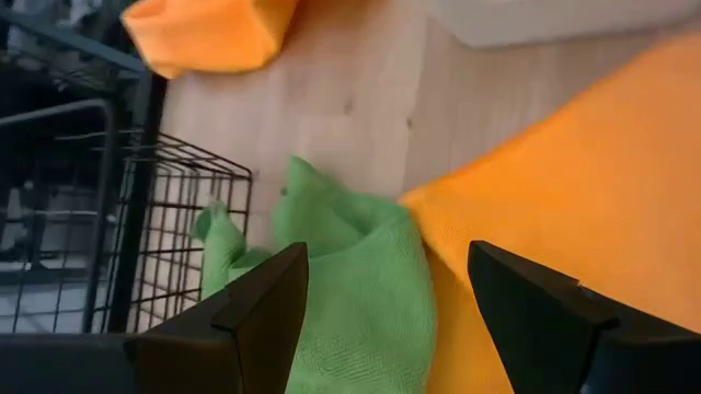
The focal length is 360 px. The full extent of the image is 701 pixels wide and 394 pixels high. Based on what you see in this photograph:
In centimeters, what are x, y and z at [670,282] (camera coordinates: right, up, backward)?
(12.1, -3.1, -13.3)

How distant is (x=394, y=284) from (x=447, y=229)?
3.8 centimetres

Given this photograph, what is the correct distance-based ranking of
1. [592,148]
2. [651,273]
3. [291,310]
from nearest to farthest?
[291,310] < [651,273] < [592,148]

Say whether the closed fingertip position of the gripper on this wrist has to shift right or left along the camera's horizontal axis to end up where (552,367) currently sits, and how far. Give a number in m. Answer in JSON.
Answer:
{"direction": "right", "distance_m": 0.029}

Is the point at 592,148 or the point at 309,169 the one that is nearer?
the point at 592,148

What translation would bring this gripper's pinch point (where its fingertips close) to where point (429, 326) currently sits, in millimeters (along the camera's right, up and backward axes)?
(27, -42, -61)

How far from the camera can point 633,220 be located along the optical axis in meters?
0.144

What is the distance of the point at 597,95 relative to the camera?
16.1 centimetres

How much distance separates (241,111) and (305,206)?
14.2 cm

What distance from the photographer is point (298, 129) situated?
0.901 ft

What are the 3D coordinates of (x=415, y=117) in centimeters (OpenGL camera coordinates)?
(3.9, 5.3, -22.5)

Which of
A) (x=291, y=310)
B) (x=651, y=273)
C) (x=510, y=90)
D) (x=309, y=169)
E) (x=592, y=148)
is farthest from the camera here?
(x=309, y=169)

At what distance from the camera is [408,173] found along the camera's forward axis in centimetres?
22.3

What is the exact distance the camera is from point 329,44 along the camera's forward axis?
0.270m

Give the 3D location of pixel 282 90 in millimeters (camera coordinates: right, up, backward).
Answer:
(-58, 90, -290)

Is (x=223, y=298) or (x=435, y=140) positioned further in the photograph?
(x=435, y=140)

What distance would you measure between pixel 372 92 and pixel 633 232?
0.167m

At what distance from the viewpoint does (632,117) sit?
14.9cm

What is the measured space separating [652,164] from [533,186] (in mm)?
46

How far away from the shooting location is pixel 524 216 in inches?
6.71

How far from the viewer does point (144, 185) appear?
366 mm

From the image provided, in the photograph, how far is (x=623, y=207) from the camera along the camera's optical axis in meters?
0.148

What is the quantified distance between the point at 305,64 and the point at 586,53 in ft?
0.623

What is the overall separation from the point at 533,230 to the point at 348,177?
0.400 ft

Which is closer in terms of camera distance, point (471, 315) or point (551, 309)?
point (551, 309)

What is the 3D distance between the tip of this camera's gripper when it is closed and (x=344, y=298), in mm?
84

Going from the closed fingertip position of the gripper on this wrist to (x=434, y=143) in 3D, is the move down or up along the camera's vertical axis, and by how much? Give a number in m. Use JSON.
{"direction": "up", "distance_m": 0.054}
